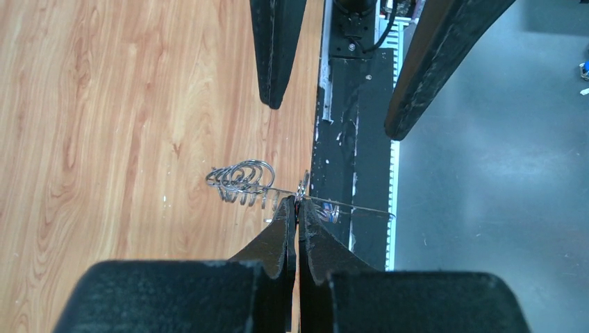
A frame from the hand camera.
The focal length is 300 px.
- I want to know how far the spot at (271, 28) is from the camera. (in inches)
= 3.1
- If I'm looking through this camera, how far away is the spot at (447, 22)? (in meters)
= 0.068
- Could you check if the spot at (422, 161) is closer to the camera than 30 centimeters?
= No
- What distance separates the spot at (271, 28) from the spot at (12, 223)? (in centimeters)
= 54.5
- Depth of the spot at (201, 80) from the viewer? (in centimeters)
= 46.2
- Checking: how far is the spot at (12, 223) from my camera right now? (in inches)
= 16.8
